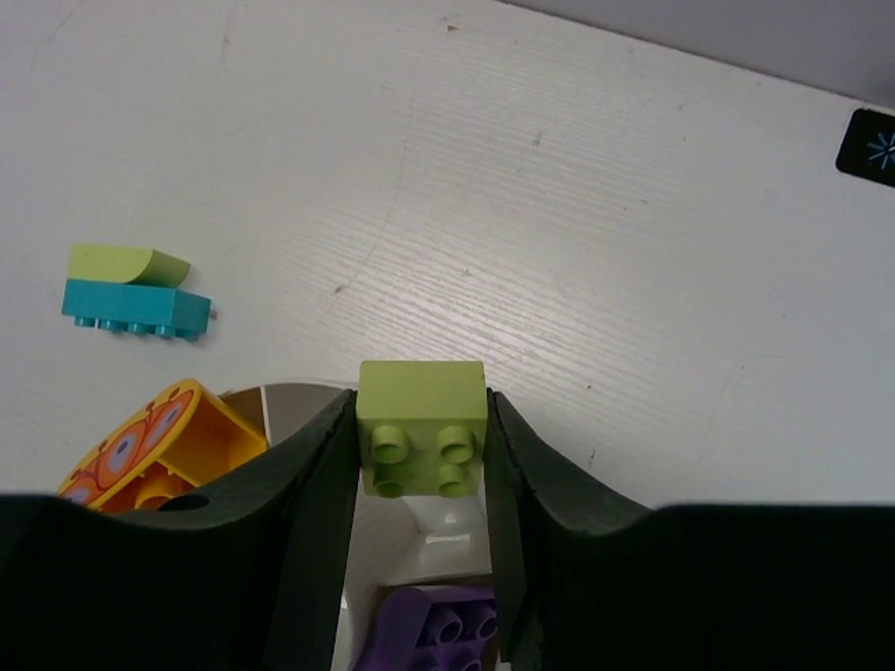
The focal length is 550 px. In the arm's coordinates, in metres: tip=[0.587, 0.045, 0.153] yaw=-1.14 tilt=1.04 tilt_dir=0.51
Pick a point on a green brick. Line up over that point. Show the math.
Green brick: pixel (421, 408)
Spot straight below the gripper: (424, 404)
Offset right in the picture ≈ 0.002 m
Offset up in the picture ≈ -0.002 m
Picture right, in the arm's axes = (cos(yaw), sin(yaw)) = (cos(-1.14), sin(-1.14)) = (0.418, -0.909)
Picture up, in the arm's axes = (-sin(yaw), cos(yaw)) = (0.909, 0.418)
Move = offset right · picture right + offset up · picture up = 0.002 · (0.418, -0.909) + (-0.002) · (0.909, 0.418) = (-0.001, -0.003) m
Goal = tip + move = (0.587, 0.045) + (-0.001, -0.003) = (0.586, 0.042) m
Length of the move = √((-0.001)² + (-0.003)²) = 0.003 m
Lined up before the move (within 0.02 m)? 0.003 < 0.02, so yes
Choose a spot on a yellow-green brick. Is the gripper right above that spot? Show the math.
Yellow-green brick: pixel (116, 264)
Spot straight below the gripper: (424, 404)
Offset right in the picture ≈ -0.180 m
Offset up in the picture ≈ 0.075 m
Picture right, in the arm's axes = (cos(yaw), sin(yaw)) = (cos(-1.14), sin(-1.14)) = (0.418, -0.909)
Picture up, in the arm's axes = (-sin(yaw), cos(yaw)) = (0.909, 0.418)
Move = offset right · picture right + offset up · picture up = -0.180 · (0.418, -0.909) + 0.075 · (0.909, 0.418) = (-0.007, 0.195) m
Goal = tip + move = (0.587, 0.045) + (-0.007, 0.195) = (0.580, 0.240) m
Length of the move = √((-0.007)² + 0.195²) = 0.195 m
Lined up (within 0.02 m)? 0.195 ≥ 0.02, so no
